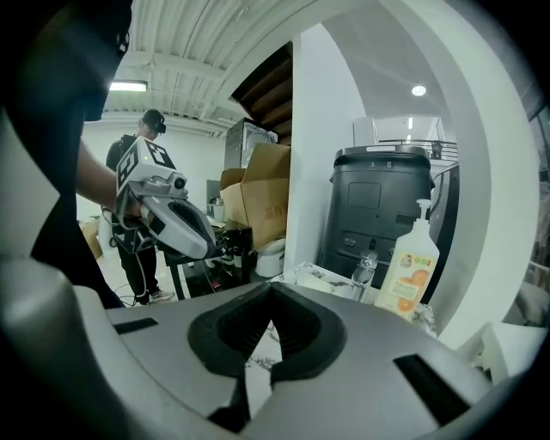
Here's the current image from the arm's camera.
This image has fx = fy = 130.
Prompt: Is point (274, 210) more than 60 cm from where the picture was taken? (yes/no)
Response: yes

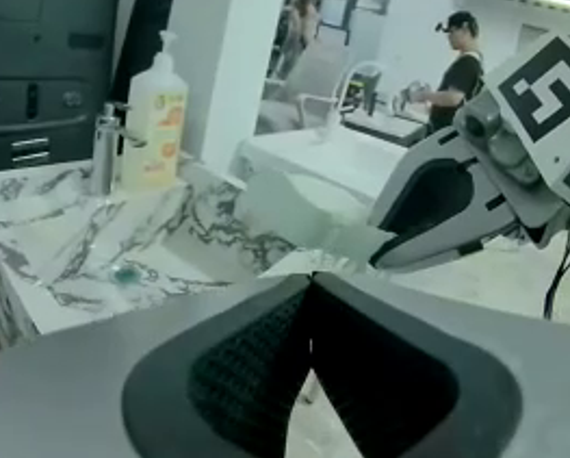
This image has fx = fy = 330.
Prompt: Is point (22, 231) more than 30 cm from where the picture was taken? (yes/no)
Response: yes

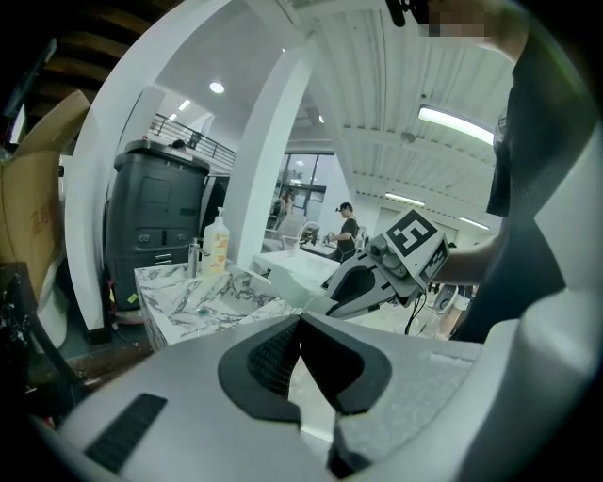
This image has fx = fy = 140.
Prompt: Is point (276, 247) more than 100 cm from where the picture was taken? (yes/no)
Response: yes

